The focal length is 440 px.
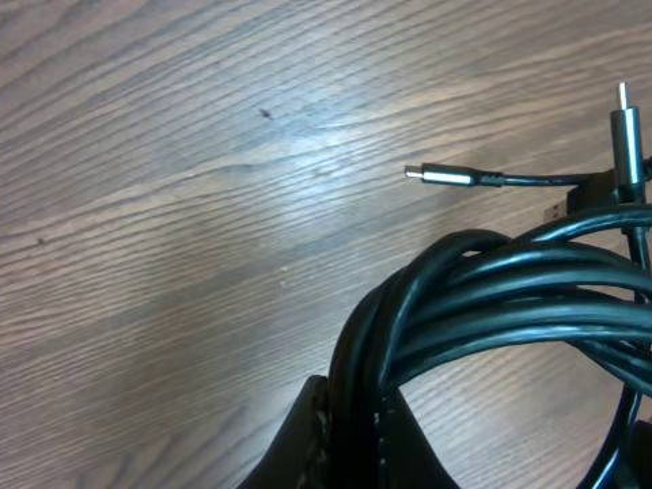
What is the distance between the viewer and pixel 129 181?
29.3 centimetres

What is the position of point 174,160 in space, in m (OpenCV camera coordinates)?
(-0.098, -0.054, 0.296)

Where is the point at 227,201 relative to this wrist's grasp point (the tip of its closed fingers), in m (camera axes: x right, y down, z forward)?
(-0.072, -0.063, 0.207)

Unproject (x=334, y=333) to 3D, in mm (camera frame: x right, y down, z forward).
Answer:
(7, 64, 318)

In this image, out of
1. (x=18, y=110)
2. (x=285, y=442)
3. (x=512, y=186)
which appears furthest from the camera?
(x=512, y=186)

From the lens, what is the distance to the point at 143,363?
0.302 metres

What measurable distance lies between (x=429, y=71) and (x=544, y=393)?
27.0 cm

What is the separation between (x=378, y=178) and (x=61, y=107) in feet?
0.677

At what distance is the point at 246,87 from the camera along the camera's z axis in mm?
298

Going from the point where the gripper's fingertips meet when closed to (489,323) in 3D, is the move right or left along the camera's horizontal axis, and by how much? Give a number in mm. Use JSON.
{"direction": "right", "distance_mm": 25}

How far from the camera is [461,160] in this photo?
32.3 centimetres

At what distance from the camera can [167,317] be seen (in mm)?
302

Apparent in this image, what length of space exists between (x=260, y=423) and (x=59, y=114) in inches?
9.46

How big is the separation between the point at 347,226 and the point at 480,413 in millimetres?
183

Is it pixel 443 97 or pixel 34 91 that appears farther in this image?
pixel 443 97

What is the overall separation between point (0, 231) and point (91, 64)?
0.385ft

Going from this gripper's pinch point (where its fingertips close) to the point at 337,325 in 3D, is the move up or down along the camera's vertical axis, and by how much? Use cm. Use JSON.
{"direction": "down", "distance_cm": 2.4}

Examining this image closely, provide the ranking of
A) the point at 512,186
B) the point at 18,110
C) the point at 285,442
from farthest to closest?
the point at 512,186
the point at 18,110
the point at 285,442

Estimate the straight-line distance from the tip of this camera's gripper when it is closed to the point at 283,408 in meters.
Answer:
0.240

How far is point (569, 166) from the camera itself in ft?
1.100

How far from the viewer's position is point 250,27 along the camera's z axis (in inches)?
11.65

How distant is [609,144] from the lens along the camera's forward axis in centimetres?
33.9

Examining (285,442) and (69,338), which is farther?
(69,338)

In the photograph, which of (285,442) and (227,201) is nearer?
(285,442)

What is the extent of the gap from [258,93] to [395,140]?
0.100 m

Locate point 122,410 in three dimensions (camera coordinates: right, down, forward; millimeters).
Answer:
(-134, 111, 303)

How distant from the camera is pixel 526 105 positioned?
32.7 centimetres
